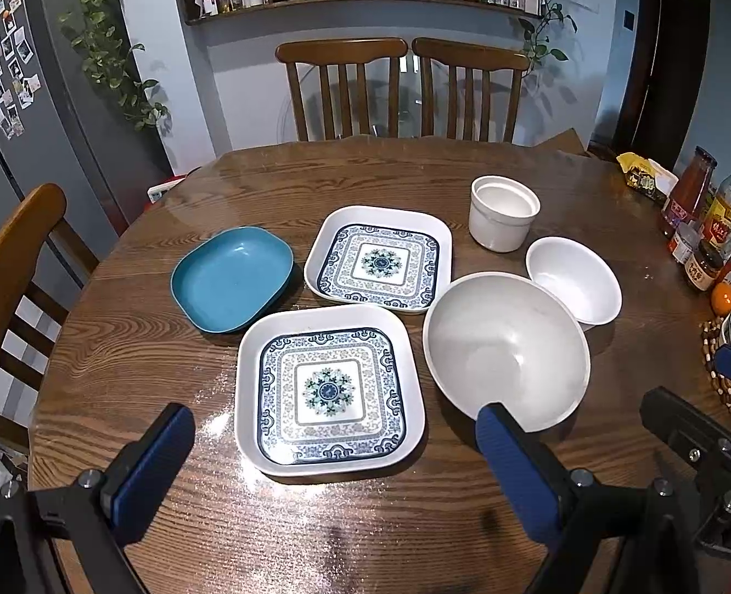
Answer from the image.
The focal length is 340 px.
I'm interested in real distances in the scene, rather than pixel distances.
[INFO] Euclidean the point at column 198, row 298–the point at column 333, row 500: 24.0 centimetres
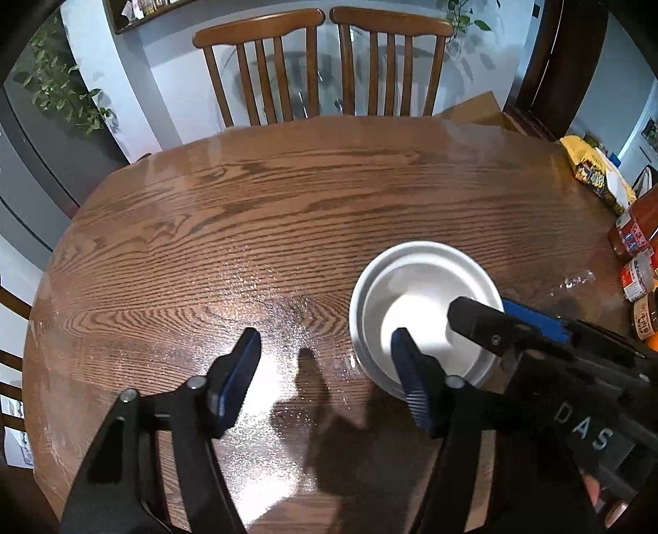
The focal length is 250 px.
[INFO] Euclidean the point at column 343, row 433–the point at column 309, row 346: 6.5 centimetres
